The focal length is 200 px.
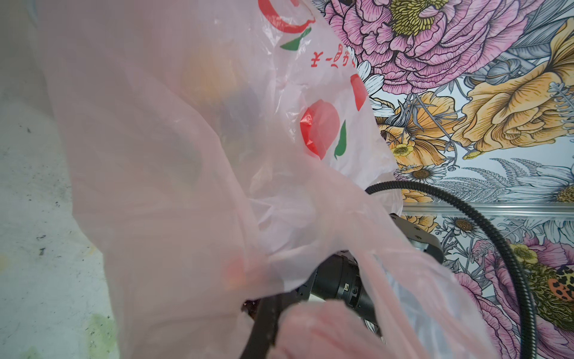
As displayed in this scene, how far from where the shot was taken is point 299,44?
5.93 inches

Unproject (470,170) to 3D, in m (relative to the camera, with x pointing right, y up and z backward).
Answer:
(0.608, 0.010, -0.645)

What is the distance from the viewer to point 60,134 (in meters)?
0.18

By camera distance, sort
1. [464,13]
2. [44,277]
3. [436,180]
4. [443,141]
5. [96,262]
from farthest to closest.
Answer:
[436,180] → [443,141] → [464,13] → [96,262] → [44,277]

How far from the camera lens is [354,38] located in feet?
1.38

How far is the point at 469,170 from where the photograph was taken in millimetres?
642

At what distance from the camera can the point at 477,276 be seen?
70.8cm

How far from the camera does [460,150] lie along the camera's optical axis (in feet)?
1.94

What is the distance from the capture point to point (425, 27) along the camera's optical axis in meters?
0.38

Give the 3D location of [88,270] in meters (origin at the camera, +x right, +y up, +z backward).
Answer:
(-0.182, -0.085, -0.190)

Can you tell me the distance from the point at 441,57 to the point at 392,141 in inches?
9.49

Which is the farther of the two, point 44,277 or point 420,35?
point 420,35

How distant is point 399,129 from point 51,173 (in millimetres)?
682

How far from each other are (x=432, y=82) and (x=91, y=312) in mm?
667

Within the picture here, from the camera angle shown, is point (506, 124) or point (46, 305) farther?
point (506, 124)

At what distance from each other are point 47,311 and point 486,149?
0.89 metres

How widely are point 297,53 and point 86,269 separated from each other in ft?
0.86

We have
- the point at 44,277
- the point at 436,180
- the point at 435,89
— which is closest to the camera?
the point at 44,277

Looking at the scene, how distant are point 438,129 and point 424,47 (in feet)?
0.78

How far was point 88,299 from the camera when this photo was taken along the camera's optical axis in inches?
7.43

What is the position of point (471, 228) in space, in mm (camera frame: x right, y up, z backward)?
(723, -193, -762)

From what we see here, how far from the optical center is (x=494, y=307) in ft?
2.14
